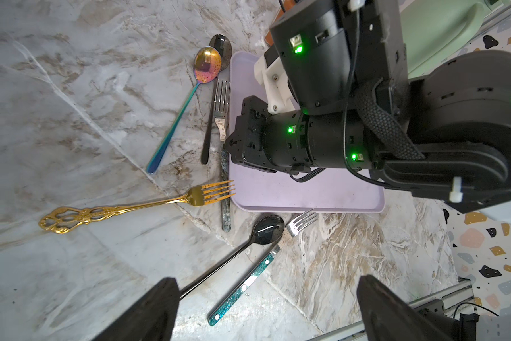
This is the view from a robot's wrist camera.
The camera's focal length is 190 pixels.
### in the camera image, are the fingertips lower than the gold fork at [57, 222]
Yes.

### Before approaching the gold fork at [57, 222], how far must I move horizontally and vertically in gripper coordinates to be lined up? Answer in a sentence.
It's 8.7 in to the left and 1.6 in down in the gripper's frame.

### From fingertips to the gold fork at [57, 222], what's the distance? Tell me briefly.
The gap is 9.6 in.

